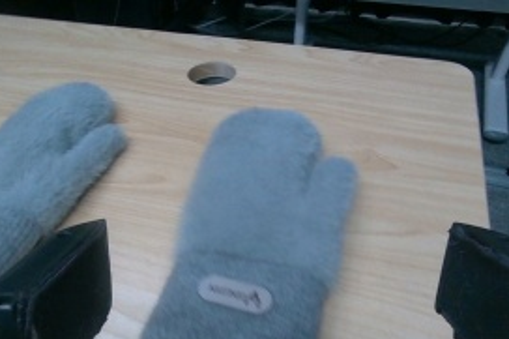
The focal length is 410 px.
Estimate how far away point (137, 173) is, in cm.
31.4
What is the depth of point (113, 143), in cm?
31.6
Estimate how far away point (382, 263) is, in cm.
24.8
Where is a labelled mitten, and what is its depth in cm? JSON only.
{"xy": [257, 244], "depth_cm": 22.5}
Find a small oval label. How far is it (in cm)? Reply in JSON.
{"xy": [234, 296], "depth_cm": 20.0}
